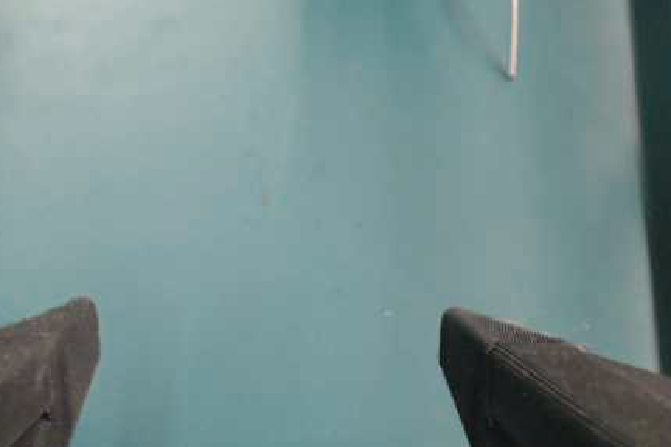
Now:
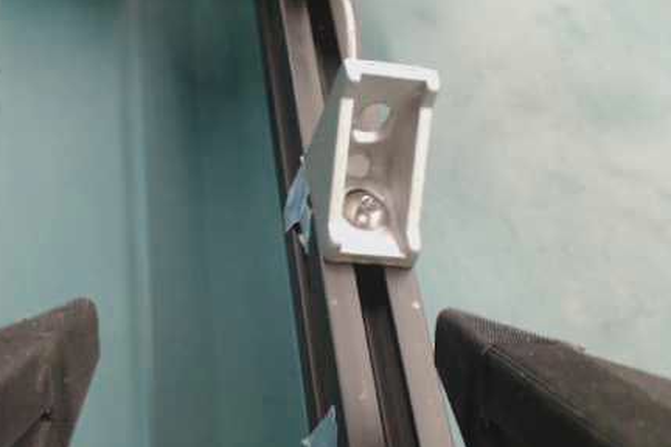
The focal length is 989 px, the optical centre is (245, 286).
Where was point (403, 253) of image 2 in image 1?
out of view
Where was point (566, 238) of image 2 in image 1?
out of view
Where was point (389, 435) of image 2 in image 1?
out of view
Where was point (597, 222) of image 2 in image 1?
out of view
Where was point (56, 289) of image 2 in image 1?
[563, 79]
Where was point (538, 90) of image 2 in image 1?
out of view
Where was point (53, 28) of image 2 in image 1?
out of view
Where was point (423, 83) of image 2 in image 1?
out of view
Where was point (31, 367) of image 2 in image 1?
on the gripper
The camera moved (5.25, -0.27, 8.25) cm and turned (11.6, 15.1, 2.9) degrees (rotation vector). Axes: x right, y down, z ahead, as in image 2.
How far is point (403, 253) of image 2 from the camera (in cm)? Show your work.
Match in image 1: out of view, so can't triangulate
Estimated depth ≈ 19.1 cm
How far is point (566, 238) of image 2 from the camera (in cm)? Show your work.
Match in image 1: out of view, so can't triangulate
Estimated depth ≈ 26.4 cm
